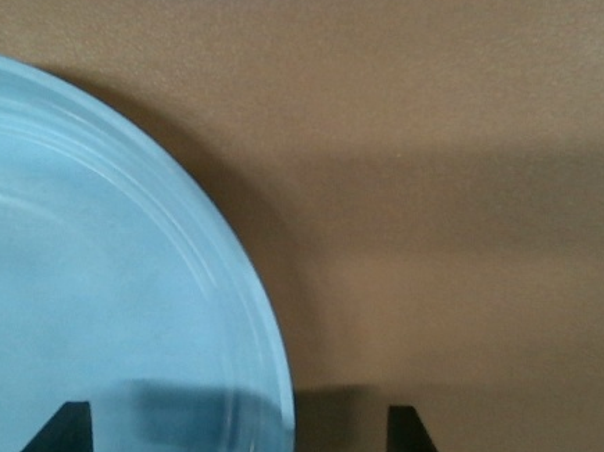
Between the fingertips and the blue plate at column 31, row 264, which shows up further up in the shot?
The blue plate at column 31, row 264 is further up in the shot.
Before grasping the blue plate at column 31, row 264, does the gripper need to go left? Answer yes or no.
yes
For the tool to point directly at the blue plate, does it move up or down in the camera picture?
Go up to aim at the blue plate.
